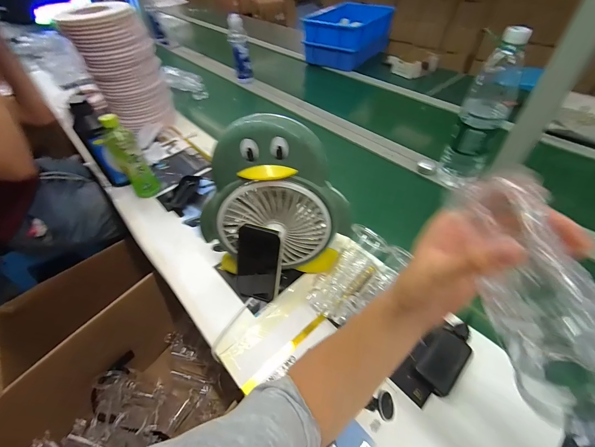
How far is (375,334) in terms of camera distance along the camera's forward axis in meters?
0.271

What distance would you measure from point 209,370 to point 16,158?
0.753 meters

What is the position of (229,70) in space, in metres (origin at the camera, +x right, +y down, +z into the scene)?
(-0.304, -0.679, 1.249)

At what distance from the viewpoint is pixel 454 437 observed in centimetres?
37.5

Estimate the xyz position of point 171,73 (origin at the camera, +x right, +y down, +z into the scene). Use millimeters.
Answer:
(-505, -598, 1126)

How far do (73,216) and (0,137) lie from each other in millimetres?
330

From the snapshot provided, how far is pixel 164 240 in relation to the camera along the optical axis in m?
0.610

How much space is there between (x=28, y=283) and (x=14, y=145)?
698 millimetres

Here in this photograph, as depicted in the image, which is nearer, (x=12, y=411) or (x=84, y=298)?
(x=12, y=411)

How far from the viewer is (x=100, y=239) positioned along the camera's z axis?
103.8 centimetres

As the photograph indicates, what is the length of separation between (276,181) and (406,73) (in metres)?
1.025

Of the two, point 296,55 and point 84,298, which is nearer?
point 84,298

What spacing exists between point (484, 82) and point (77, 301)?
1.391m

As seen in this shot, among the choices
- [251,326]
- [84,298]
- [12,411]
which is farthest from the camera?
[84,298]

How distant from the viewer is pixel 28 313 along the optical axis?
0.946m

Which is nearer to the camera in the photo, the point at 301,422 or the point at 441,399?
the point at 301,422

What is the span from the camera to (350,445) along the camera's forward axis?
371 mm

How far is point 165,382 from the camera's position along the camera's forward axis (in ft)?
2.800

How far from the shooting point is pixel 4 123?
66.9 centimetres

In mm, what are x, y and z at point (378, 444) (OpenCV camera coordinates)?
(106, 291, 373)

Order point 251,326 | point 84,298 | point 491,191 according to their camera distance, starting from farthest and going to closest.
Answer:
point 84,298
point 251,326
point 491,191

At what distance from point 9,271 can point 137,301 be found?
724 millimetres

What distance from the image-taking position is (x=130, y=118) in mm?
856
